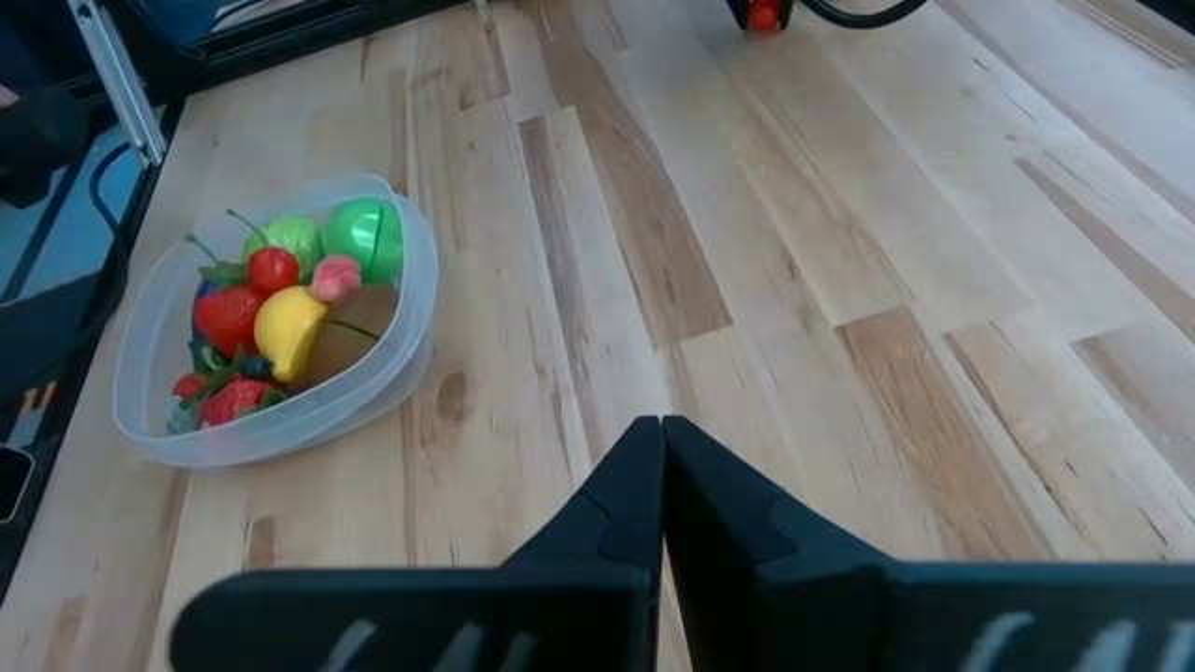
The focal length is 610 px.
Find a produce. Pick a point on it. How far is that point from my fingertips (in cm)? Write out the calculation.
Where the fingertips would meet: pixel (667, 443), depth ≈ 10.9 cm
Produce: pixel (292, 310), depth ≈ 31.5 cm
Forward = object depth - fingertip depth = 31.5 - 10.9 = 20.6 cm
Right of the fingertips ≈ -17.6 cm
Down from the fingertips ≈ -3.4 cm
Distance = sqrt(forward^2 + right^2 + down^2) = sqrt(20.6^2 + (-17.6)^2 + (-3.4)^2) = 27.3 cm
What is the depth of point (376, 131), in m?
0.49
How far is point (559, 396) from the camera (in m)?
0.31
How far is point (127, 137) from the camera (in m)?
0.54
